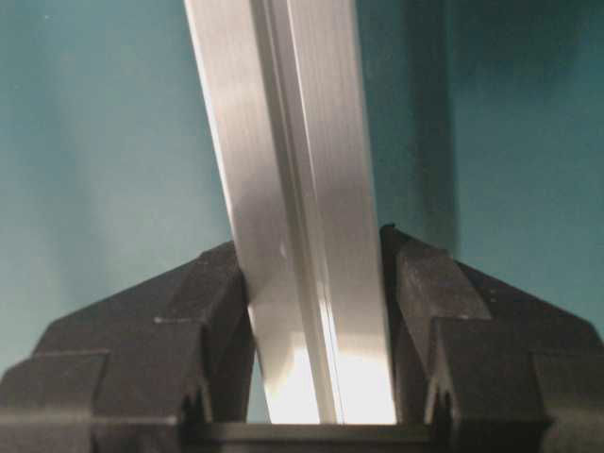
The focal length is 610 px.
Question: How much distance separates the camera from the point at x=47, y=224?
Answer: 21.6 cm

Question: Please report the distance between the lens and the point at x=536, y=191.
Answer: 20.8 cm

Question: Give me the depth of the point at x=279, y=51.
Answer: 11.5 cm

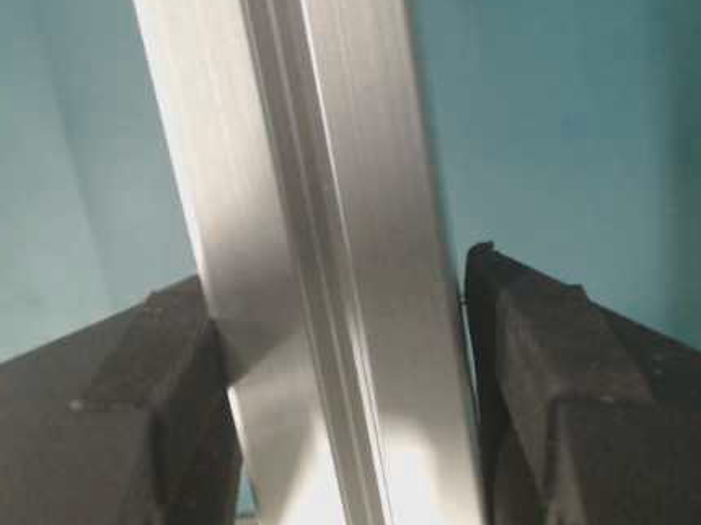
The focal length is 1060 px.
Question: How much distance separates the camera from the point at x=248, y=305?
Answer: 12.8 cm

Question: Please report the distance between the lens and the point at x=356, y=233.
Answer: 12.5 cm

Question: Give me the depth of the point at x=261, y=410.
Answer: 13.3 cm

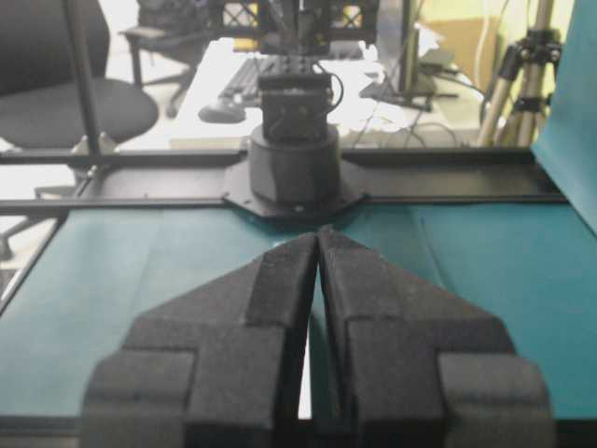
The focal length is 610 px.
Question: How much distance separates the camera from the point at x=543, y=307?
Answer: 52.8 cm

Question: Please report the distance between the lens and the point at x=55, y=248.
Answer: 62.2 cm

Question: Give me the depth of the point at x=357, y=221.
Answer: 64.6 cm

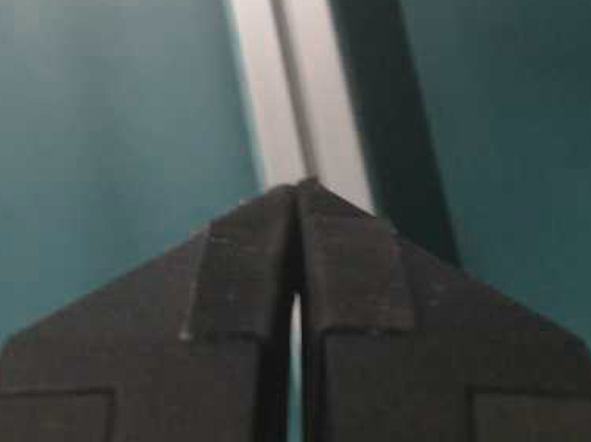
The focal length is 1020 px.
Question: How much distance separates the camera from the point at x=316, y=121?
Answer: 33.4 cm

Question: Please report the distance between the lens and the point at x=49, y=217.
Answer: 35.9 cm

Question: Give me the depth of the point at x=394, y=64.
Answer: 35.0 cm

